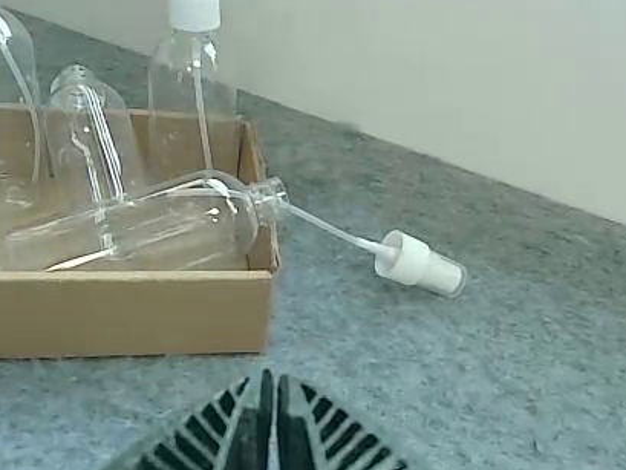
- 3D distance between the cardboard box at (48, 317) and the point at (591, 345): 23.6 centimetres
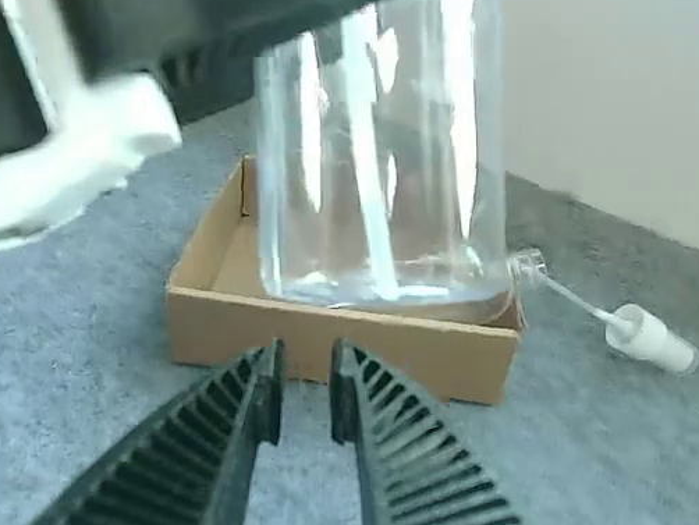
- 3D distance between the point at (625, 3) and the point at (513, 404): 28.1 centimetres
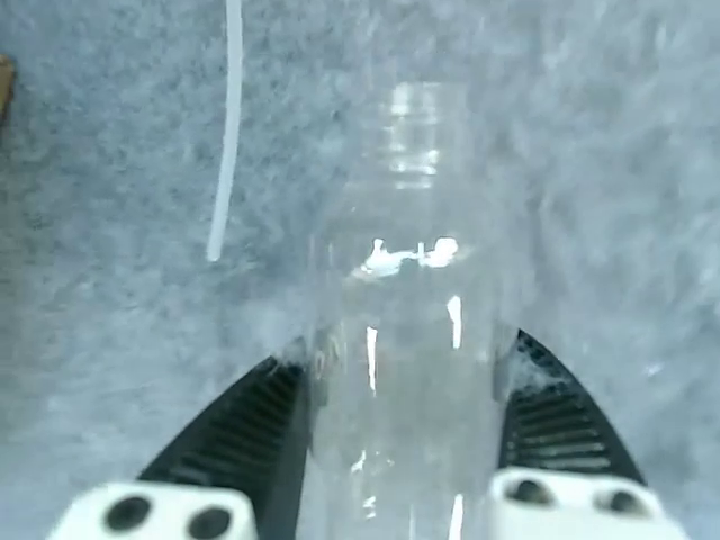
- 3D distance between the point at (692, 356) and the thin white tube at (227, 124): 14.5 centimetres
